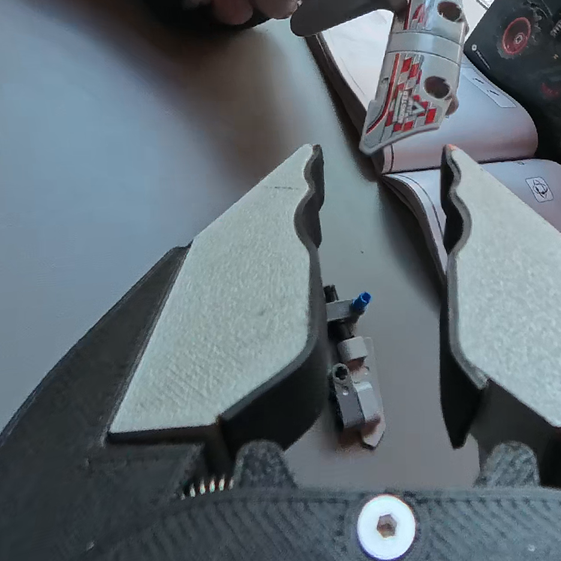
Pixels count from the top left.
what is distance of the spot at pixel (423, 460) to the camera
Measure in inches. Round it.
7 inches

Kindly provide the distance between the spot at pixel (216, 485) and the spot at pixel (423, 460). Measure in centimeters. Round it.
14 centimeters

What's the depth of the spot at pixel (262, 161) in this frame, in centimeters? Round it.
23 centimeters

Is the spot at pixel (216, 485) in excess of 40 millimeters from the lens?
yes

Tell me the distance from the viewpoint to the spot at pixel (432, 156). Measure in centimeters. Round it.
25 centimeters

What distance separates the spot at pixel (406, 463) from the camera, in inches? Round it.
7 inches

